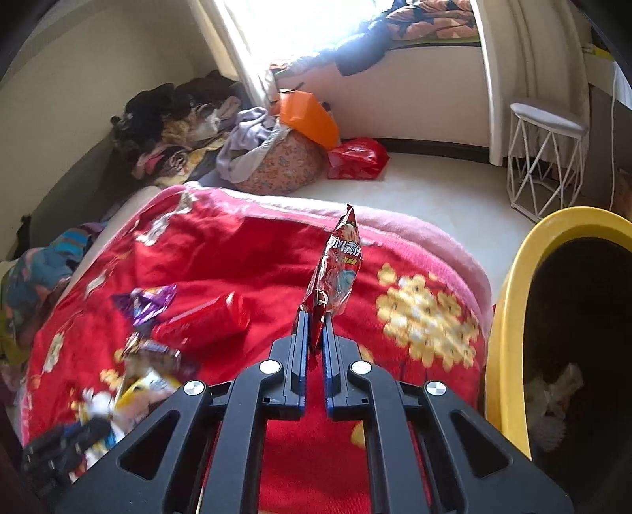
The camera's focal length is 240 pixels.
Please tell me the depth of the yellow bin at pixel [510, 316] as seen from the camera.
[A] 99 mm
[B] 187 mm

A

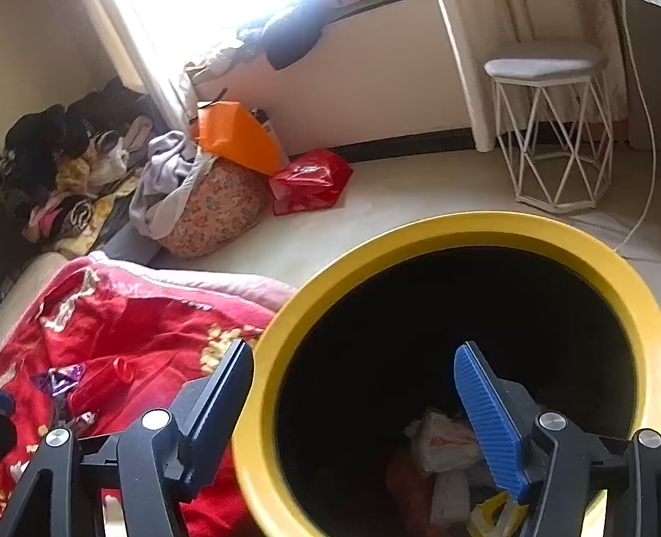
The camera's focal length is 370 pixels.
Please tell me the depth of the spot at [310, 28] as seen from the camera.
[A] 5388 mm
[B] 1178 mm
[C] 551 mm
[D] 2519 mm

B

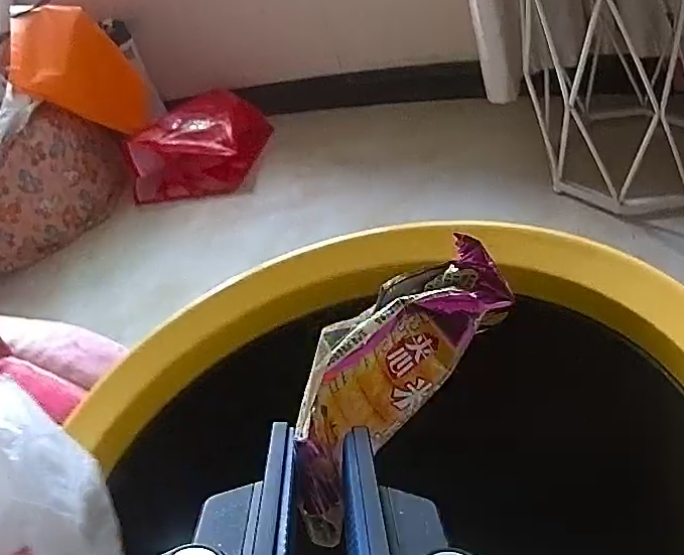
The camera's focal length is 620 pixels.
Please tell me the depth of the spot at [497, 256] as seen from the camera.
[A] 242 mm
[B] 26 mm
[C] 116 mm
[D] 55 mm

A

